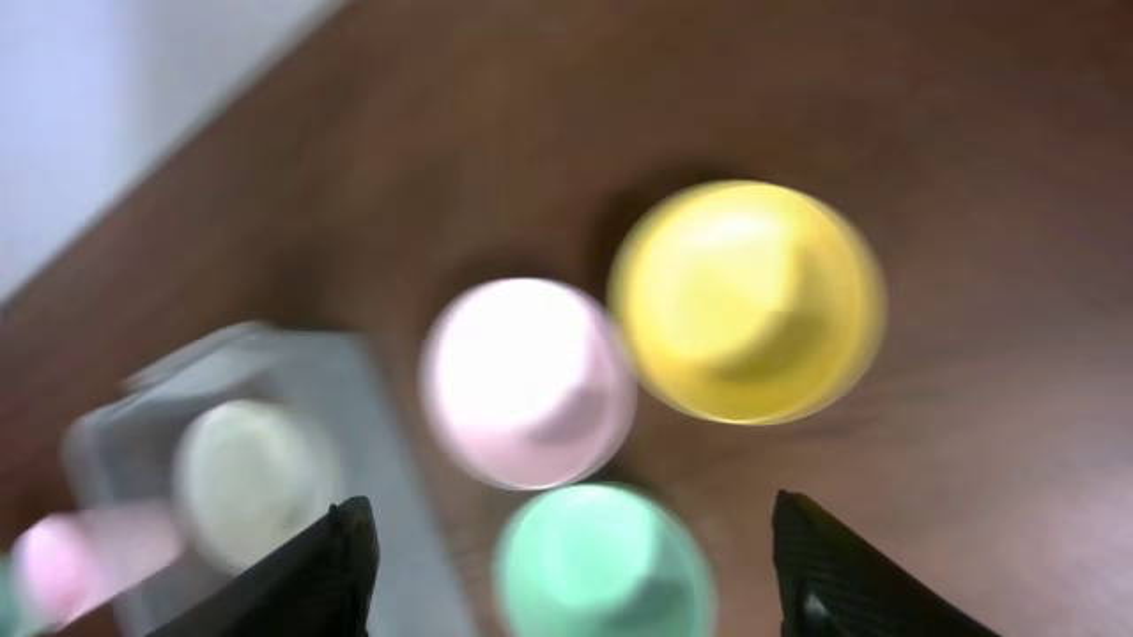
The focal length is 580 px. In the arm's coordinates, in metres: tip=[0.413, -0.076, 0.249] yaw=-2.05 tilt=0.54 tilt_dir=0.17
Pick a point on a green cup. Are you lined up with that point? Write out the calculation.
Green cup: pixel (604, 574)
Where the gripper would land: (708, 376)
Gap right in the picture: about -0.063 m
Gap up in the picture: about -0.130 m
Picture right, in the arm's axes = (cos(yaw), sin(yaw)) = (cos(-2.05), sin(-2.05)) = (-0.461, -0.887)
Picture up, in the arm's axes = (-sin(yaw), cos(yaw)) = (0.887, -0.461)
Move = gap right * picture right + gap up * picture up = -0.063 * (-0.461, -0.887) + (-0.130) * (0.887, -0.461) = (-0.086, 0.116) m
New position = tip + move = (0.413, -0.076) + (-0.086, 0.116) = (0.327, 0.040) m
Length of the move = sqrt((-0.086)^2 + 0.116^2) = 0.144 m
Lined up (within 0.02 m)? 0.144 >= 0.02, so no
